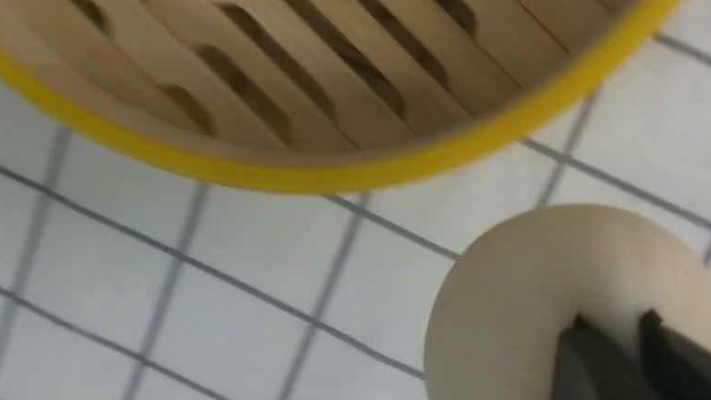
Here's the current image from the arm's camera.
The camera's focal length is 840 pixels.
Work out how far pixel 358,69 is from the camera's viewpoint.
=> 0.236 meters
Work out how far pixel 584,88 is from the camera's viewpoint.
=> 0.190 meters
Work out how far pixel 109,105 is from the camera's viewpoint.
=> 0.216 meters
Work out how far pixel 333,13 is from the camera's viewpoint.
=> 0.227 meters
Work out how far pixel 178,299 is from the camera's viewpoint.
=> 0.282 meters
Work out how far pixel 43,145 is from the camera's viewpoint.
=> 0.275 meters
